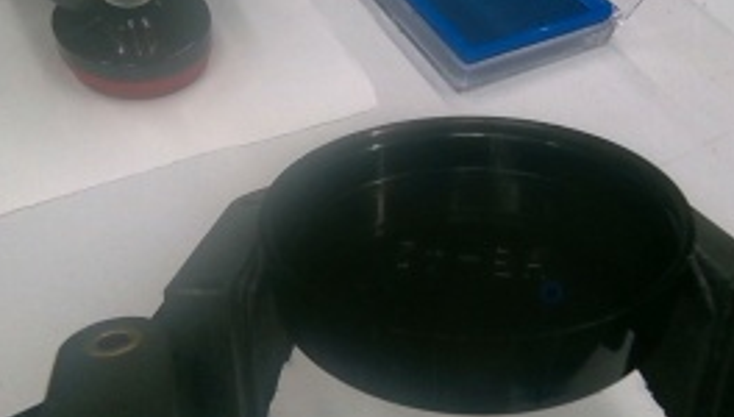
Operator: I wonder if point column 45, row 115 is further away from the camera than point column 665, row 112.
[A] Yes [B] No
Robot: [B] No
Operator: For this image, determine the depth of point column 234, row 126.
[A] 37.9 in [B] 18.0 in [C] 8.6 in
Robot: [C] 8.6 in
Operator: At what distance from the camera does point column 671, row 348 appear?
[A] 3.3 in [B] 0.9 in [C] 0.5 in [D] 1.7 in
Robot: [A] 3.3 in
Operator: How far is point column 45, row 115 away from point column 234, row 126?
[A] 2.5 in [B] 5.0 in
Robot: [A] 2.5 in
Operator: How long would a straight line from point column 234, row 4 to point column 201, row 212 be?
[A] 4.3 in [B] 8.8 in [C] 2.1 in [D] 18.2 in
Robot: [A] 4.3 in
